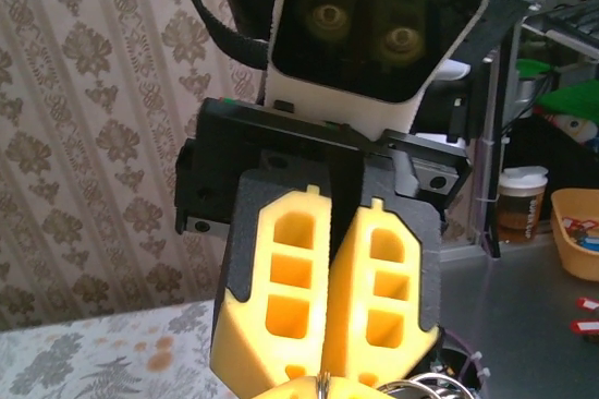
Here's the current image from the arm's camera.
Is the cup narrow enough for gripper fingers that max out at 17 cm?

yep

Tell me: right or left, which way does the cup have to move to be centred across the width of the photo?

left

